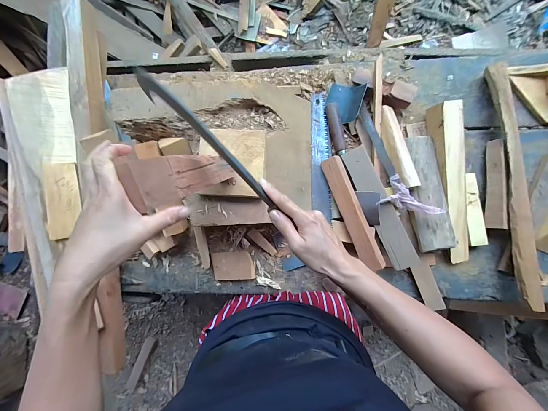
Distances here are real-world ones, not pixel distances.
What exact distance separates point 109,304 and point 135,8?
4.479 feet

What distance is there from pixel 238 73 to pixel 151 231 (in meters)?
0.600

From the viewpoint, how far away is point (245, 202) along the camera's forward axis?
52.9 cm

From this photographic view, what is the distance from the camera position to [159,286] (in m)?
0.693

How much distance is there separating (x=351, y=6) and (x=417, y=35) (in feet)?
1.169

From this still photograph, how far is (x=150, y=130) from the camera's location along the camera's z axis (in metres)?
0.586

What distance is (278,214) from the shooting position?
1.159 ft

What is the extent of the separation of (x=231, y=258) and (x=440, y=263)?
0.549 metres

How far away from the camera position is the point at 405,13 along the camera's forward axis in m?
1.218

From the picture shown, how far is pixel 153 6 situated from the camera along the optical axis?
3.947ft

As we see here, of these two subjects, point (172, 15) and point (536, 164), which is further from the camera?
point (172, 15)

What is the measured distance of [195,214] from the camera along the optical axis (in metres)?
0.534

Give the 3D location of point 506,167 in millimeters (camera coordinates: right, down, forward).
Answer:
(570, -92, 608)

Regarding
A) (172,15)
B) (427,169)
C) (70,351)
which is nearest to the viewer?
(70,351)

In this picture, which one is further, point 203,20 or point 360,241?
point 203,20

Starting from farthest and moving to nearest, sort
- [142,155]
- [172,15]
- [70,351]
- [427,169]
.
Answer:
[172,15] > [427,169] > [142,155] > [70,351]

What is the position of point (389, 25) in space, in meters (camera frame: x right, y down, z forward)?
(0.576, -0.902, 1.241)

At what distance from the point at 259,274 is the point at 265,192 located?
38.2 cm

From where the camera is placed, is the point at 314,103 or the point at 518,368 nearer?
the point at 314,103

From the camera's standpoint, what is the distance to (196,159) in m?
0.382

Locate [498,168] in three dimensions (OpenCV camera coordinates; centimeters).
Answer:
(55.8, -9.2, 61.6)

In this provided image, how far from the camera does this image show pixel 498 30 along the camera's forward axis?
1138 mm

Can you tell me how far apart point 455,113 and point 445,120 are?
2.4cm
